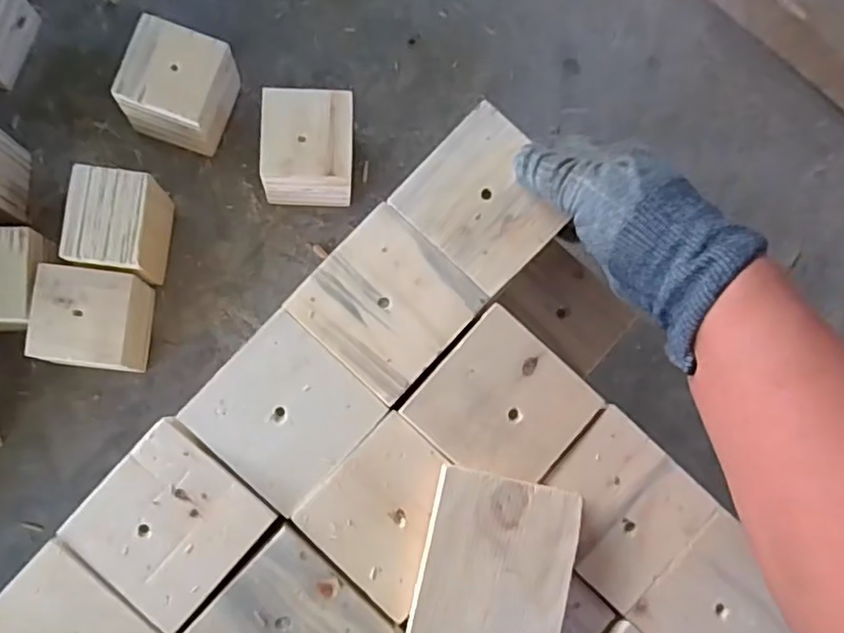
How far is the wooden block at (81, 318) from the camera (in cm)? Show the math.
Endpoints: (29, 312), (152, 327)
True size ~ 12.6 cm
Size in pixels = sqrt((152 - 29)**2 + (327 - 312)**2) = 124 px
Focal length ~ 610 px
Distance = focal length * true size / size in pixels = 610 * 12.6 / 124 = 62.0 cm
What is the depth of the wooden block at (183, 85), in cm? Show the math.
Endpoints: (120, 62), (235, 105)
True size ~ 12.9 cm
Size in pixels = sqrt((235 - 120)**2 + (105 - 62)**2) = 123 px
Distance = focal length * true size / size in pixels = 610 * 12.9 / 123 = 64.0 cm
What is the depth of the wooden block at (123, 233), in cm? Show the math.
Endpoints: (63, 216), (172, 234)
True size ~ 11.3 cm
Size in pixels = sqrt((172 - 63)**2 + (234 - 216)**2) = 110 px
Distance = focal length * true size / size in pixels = 610 * 11.3 / 110 = 62.7 cm
